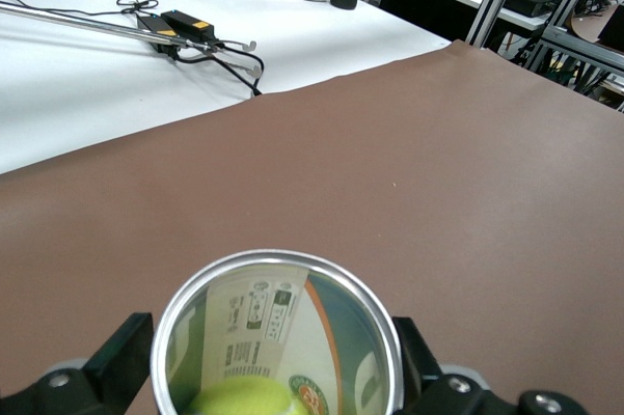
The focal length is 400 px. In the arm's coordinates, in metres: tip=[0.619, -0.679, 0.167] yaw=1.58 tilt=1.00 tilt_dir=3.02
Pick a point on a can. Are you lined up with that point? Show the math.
Can: pixel (287, 317)
Where the gripper would land if lowered vertically: (264, 371)
Offset right in the image ~ 0.005 m
Offset up in the image ~ 0.008 m
Image right, in the arm's axes = (cos(yaw), sin(yaw)) = (cos(1.58), sin(1.58)) = (-0.009, 1.000)
Image up, in the arm's axes = (-sin(yaw), cos(yaw)) = (-1.000, -0.009)
Move = offset right * image right + offset up * image up = 0.005 * (-0.009, 1.000) + 0.008 * (-1.000, -0.009) = (-0.008, 0.005) m
Goal = tip + move = (0.619, -0.679) + (-0.008, 0.005) = (0.611, -0.674) m
Distance to move = sqrt((-0.008)**2 + 0.005**2) = 0.009 m
Lined up (within 0.02 m)? 0.009 < 0.02, so yes
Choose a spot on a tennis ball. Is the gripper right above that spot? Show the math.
Tennis ball: pixel (247, 404)
Where the gripper would land if lowered vertically: (264, 371)
Offset right in the image ~ -0.005 m
Offset up in the image ~ -0.009 m
Image right, in the arm's axes = (cos(yaw), sin(yaw)) = (cos(1.58), sin(1.58)) = (-0.009, 1.000)
Image up, in the arm's axes = (-sin(yaw), cos(yaw)) = (-1.000, -0.009)
Move = offset right * image right + offset up * image up = -0.005 * (-0.009, 1.000) + (-0.009) * (-1.000, -0.009) = (0.009, -0.005) m
Goal = tip + move = (0.619, -0.679) + (0.009, -0.005) = (0.628, -0.684) m
Distance to move = sqrt(0.009**2 + (-0.005)**2) = 0.010 m
Lined up (within 0.02 m)? 0.010 < 0.02, so yes
